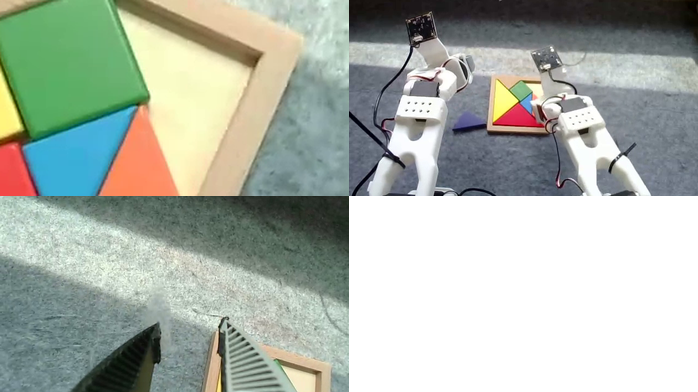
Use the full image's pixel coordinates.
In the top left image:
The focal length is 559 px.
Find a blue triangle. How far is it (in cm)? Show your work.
Position in the image: (75, 172)
Edge pixels: (22, 147), (102, 184)
Span in the image = √((102 - 22)² + (184 - 147)²) = 88 px
Physical span ≈ 2.4 cm
Depth = focal length × physical span / span in the image = 559 × 2.4 / 88 = 15.2 cm
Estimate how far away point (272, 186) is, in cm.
16.7
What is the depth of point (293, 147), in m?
0.17
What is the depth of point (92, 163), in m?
0.15
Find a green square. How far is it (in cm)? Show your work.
Position in the image: (67, 55)
Edge pixels: (46, 1), (90, 120)
Span in the image = √((90 - 46)² + (120 - 1)²) = 127 px
Physical span ≈ 3.6 cm
Depth = focal length × physical span / span in the image = 559 × 3.6 / 127 = 15.8 cm
